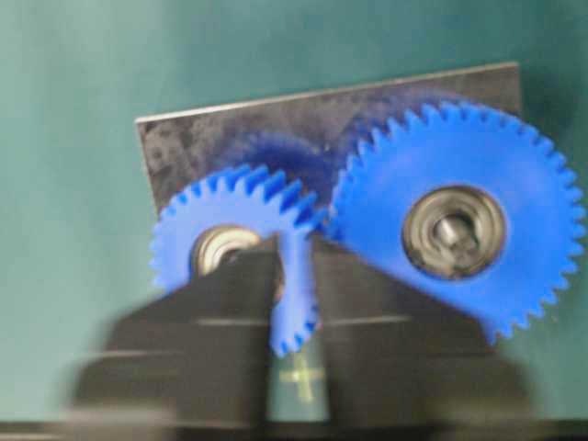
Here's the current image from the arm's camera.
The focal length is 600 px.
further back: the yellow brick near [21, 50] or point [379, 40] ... Not visible.
can see the larger gear ... Yes.
